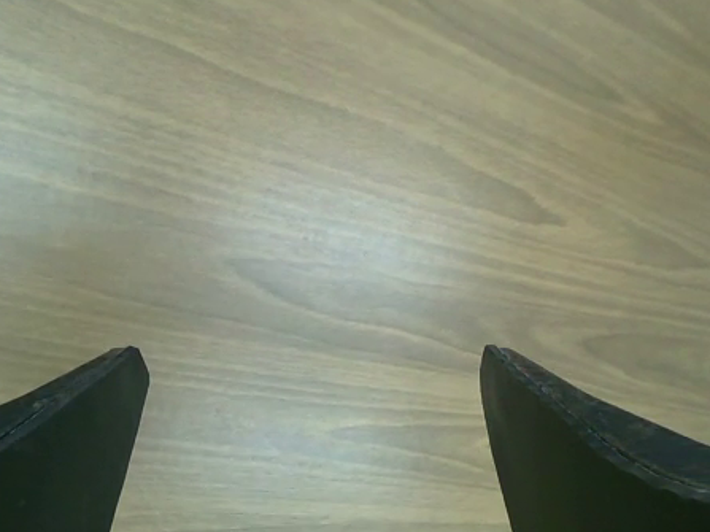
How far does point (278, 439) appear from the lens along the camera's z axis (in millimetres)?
281

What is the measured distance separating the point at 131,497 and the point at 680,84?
1.265 feet

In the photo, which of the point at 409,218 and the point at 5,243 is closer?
the point at 5,243

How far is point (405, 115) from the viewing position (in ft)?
0.993

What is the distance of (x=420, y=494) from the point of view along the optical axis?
31.8 cm

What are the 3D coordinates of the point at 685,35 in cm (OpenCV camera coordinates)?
(20.2, -14.1, 39.0)

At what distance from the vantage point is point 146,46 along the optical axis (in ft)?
0.809

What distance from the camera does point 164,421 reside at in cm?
25.6

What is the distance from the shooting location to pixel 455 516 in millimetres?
330

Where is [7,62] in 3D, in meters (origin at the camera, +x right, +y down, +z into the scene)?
(-0.127, -0.074, 0.225)

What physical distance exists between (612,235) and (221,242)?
234 mm

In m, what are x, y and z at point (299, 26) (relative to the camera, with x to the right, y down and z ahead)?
(-0.025, -0.105, 0.276)

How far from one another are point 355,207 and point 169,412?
124mm

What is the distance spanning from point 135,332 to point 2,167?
0.260ft

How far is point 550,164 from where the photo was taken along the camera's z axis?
0.346 metres

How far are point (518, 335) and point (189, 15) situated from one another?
0.228m

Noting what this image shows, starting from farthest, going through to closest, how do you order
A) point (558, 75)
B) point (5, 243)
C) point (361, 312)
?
point (558, 75) > point (361, 312) > point (5, 243)

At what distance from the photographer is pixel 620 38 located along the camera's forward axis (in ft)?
1.197

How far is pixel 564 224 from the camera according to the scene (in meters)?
0.353

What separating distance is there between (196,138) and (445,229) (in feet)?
0.428

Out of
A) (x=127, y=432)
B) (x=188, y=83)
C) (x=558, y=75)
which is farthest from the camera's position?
(x=558, y=75)

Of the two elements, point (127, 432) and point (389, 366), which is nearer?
point (127, 432)

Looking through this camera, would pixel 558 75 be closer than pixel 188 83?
No
